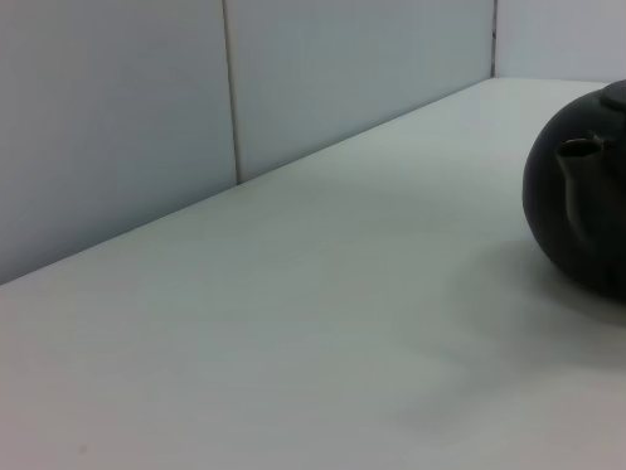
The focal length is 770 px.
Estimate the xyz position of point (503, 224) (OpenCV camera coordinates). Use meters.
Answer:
(0.111, -0.006, 0.457)

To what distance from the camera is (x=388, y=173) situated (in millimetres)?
559

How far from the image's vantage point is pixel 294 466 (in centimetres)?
26.3

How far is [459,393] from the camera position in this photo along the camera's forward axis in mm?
300

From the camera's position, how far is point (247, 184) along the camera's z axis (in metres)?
0.552

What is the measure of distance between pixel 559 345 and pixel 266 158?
0.301 meters

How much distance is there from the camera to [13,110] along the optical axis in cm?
40.3

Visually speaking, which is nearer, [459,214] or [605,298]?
[605,298]

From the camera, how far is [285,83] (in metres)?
0.574

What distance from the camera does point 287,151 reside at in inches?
23.40

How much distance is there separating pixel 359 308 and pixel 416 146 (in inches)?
10.93

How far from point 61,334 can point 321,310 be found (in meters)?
0.124

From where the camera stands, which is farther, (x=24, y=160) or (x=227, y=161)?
(x=227, y=161)

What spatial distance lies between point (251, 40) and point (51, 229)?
19.8cm

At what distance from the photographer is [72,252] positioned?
0.454 m

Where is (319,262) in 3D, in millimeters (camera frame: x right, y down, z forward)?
(3, 15, 418)

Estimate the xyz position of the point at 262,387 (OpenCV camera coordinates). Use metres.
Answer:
(-0.020, 0.061, 0.309)

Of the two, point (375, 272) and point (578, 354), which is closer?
point (578, 354)

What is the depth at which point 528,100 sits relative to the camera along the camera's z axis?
0.742 meters

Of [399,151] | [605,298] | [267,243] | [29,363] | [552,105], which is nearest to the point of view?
[29,363]

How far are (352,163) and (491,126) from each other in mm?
147

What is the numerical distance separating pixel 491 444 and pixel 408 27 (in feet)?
1.629

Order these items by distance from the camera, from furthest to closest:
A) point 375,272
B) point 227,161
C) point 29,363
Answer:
point 227,161 → point 375,272 → point 29,363
